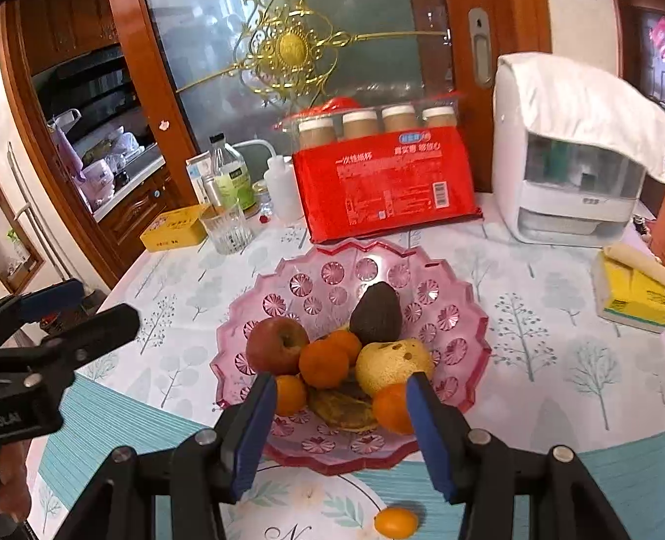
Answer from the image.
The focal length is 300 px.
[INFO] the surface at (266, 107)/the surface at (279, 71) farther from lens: surface at (266, 107)
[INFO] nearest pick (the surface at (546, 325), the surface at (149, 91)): surface at (546, 325)
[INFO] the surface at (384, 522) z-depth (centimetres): 17.6
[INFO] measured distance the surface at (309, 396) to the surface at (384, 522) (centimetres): 13.6
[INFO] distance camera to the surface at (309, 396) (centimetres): 26.2
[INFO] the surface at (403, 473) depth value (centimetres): 22.4
